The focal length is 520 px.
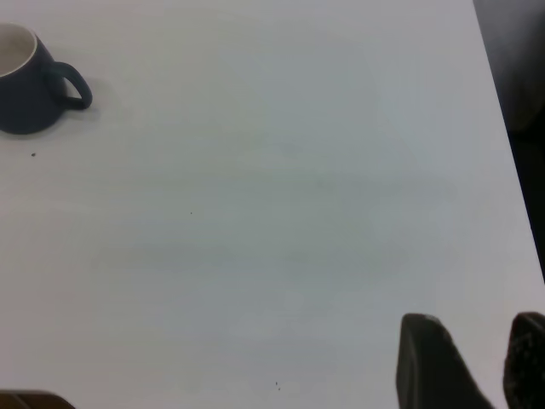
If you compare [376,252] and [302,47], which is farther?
[302,47]

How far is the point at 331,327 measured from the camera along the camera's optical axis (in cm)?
47.6

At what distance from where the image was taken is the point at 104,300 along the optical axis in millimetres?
487

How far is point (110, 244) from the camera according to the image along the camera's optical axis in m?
0.514

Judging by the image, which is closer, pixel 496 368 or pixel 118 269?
pixel 496 368

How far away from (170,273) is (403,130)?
0.302 m

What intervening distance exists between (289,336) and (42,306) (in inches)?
9.07

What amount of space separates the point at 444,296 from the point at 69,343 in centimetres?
34.7

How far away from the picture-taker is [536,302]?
19.36 inches

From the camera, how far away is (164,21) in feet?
2.189

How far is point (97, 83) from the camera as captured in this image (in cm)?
61.5

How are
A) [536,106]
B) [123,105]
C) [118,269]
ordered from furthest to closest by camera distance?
[536,106] → [123,105] → [118,269]

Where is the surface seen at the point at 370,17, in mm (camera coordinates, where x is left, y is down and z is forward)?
(-132, -248, 676)

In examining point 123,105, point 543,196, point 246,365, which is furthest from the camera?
point 543,196

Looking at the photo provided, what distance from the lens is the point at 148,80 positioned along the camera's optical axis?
0.619 m

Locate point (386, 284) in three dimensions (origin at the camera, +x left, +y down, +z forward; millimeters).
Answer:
(-113, 72, 498)

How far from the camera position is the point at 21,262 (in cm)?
50.5

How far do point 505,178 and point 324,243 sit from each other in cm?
21.2

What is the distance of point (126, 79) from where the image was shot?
0.619 metres

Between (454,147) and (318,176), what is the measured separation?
15.7cm

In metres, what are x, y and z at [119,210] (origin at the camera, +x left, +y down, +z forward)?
(0.152, 0.002, 0.533)

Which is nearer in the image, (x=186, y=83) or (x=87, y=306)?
(x=87, y=306)

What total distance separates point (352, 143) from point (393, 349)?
22.9 cm
